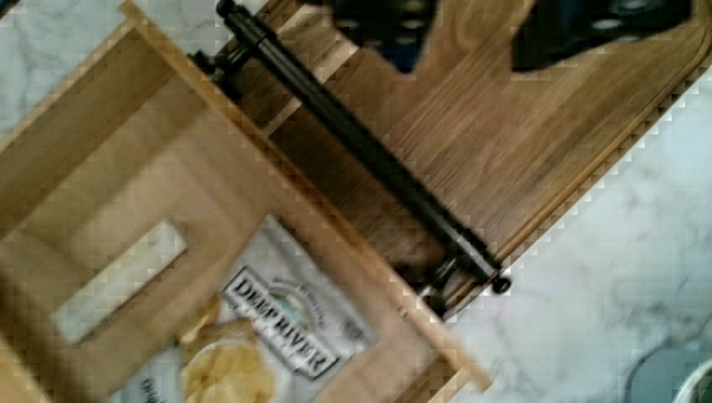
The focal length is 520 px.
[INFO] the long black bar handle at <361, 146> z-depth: 37.6 centimetres
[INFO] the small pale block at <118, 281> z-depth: 39.9 centimetres
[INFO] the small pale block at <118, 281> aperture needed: 3.1 centimetres
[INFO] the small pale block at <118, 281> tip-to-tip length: 11.9 centimetres
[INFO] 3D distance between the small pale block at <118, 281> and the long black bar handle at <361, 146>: 21.4 centimetres
